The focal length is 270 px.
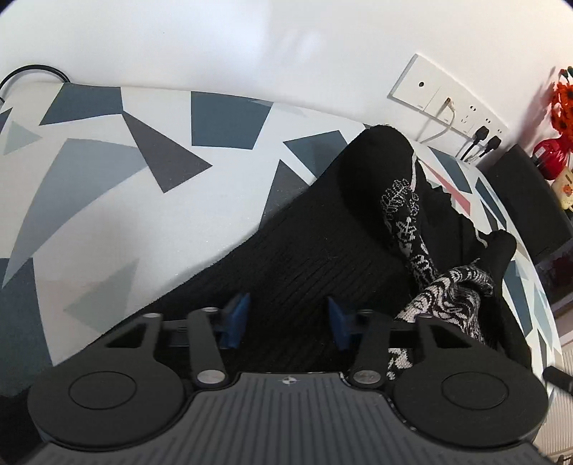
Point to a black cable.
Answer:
[39, 67]

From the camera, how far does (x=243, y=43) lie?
0.277m

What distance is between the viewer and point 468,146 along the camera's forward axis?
53.9 cm

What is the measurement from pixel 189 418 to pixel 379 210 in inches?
8.78

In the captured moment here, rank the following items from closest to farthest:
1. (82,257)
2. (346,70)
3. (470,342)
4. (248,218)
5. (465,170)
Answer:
(470,342) < (82,257) < (248,218) < (346,70) < (465,170)

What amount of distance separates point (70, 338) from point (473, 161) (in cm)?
85.0

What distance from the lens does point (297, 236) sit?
0.197 metres

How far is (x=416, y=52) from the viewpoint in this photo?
32.2 cm

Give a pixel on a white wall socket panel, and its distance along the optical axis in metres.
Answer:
(440,101), 0.411 metres

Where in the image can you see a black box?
(525, 199)

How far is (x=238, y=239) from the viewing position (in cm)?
21.0

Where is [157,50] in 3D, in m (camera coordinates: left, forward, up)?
(0.167, 0.249, 0.234)

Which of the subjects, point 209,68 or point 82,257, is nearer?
point 82,257

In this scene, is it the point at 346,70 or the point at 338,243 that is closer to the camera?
the point at 338,243

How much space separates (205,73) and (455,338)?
0.379 meters

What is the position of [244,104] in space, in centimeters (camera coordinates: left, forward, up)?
(5.9, 32.6, 17.5)

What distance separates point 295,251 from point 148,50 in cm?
31.1

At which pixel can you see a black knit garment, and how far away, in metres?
(323, 232), 0.206 metres

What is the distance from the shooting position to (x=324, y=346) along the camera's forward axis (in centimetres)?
15.0

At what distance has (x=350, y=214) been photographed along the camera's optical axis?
0.230m

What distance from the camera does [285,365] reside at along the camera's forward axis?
13.8 centimetres
